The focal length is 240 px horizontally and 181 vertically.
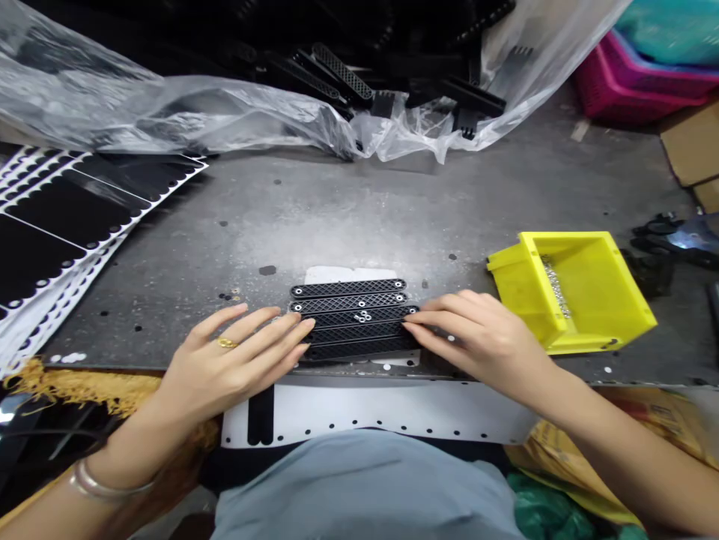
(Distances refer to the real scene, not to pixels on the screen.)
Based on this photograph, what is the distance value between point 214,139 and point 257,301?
31.1 centimetres

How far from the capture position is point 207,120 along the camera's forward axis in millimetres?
301

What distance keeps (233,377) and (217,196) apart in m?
0.306

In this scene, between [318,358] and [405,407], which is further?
[405,407]

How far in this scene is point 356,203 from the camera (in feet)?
1.175

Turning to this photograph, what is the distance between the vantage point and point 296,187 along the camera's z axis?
0.352 meters

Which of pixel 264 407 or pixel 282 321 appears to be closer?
pixel 282 321

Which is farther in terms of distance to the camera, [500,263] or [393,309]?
[500,263]

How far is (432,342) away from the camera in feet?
0.736

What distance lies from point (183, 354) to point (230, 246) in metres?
0.183

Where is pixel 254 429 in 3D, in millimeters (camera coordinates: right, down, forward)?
(-135, 269, 294)

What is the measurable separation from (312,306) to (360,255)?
0.117 m

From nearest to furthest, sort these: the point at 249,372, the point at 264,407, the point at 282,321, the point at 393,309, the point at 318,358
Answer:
the point at 249,372 → the point at 282,321 → the point at 318,358 → the point at 393,309 → the point at 264,407

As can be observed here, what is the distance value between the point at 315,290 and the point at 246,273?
102mm

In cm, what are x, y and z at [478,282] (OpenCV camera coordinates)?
(16.4, 2.4, 34.1)

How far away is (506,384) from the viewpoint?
18.8 centimetres

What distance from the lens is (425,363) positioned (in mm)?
290

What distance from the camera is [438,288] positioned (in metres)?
0.328

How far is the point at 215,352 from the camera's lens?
0.174 meters

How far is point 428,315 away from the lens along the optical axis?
0.222 metres

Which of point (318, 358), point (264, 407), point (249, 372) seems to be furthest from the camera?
point (264, 407)

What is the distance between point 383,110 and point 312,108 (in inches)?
6.39

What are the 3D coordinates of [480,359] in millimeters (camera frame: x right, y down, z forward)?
(93, 91, 190)
